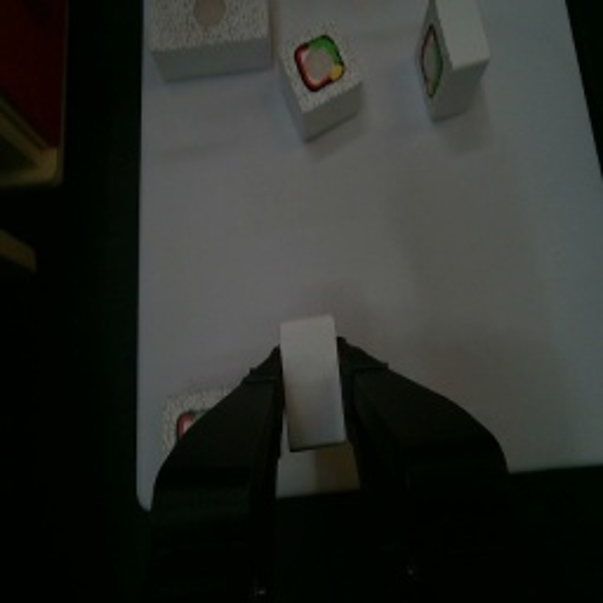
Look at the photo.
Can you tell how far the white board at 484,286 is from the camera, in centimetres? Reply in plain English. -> The white board at 484,286 sits 18.6 centimetres from the camera.
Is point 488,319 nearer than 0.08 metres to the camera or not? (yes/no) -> no
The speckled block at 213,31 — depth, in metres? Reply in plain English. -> The distance between the lens and the speckled block at 213,31 is 0.187 metres.
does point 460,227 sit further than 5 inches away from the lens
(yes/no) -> yes
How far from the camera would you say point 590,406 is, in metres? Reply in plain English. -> The camera sees point 590,406 at a depth of 0.178 metres.
